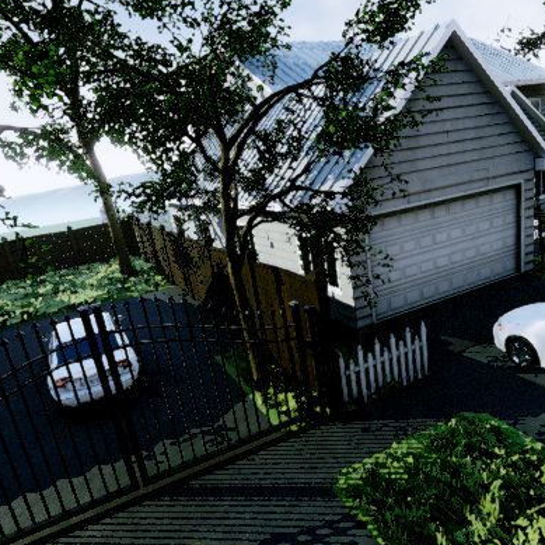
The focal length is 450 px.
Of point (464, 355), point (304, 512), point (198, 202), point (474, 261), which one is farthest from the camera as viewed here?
point (198, 202)

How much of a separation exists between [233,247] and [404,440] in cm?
466

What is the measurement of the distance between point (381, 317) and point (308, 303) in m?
3.39

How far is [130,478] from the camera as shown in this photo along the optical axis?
259 inches

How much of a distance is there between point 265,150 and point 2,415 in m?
8.01

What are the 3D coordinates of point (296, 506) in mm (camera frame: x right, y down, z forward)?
(334, 3182, 5902)

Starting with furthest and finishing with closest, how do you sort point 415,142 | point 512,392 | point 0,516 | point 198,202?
1. point 198,202
2. point 415,142
3. point 512,392
4. point 0,516

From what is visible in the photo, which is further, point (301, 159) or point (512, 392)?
point (301, 159)

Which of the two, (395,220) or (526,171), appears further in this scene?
(526,171)

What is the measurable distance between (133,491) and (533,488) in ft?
18.3

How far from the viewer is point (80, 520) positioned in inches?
251

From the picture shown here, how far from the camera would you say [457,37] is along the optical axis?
9.73 metres

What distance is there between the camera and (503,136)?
1107cm

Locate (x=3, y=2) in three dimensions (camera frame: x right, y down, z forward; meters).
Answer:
(-4.48, -4.51, 8.05)

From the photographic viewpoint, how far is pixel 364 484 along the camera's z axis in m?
6.11

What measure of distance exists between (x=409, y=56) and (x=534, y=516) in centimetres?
926

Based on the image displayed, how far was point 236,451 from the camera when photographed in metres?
7.31

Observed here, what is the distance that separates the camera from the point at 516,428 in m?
6.71

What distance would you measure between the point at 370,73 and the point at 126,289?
13.6 metres

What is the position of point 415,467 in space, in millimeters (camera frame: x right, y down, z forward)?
(2087, 2837, 6261)

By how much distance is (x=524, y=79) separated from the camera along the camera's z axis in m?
21.1

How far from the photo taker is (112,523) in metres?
6.21
